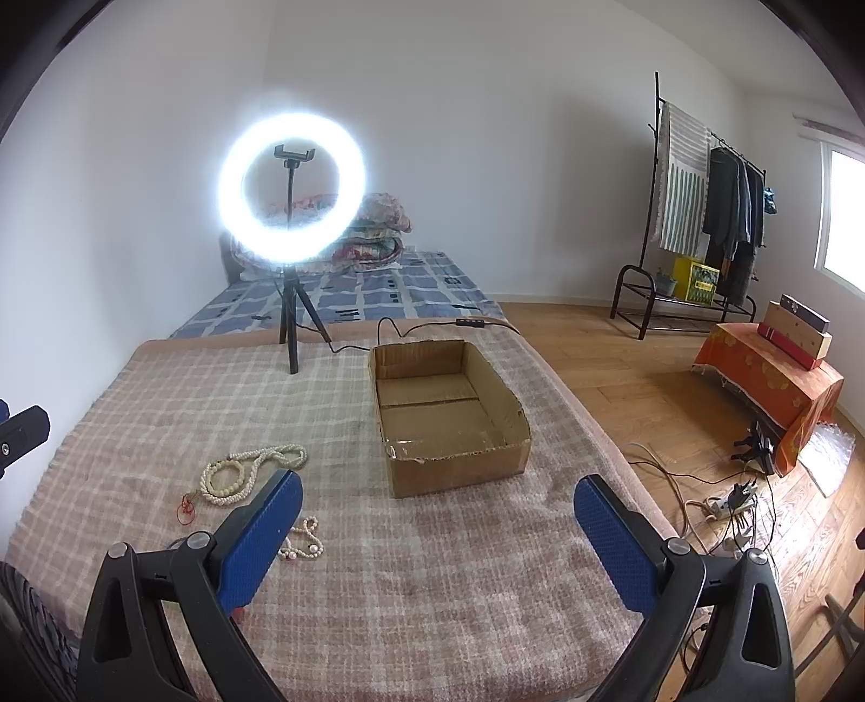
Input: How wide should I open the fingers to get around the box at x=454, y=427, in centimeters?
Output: 19.2 centimeters
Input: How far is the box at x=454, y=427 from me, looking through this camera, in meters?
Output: 0.459 meters
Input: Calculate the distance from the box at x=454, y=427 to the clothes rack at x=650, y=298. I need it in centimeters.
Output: 166.8 centimeters
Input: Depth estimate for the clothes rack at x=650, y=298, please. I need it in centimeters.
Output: 153.9 centimeters
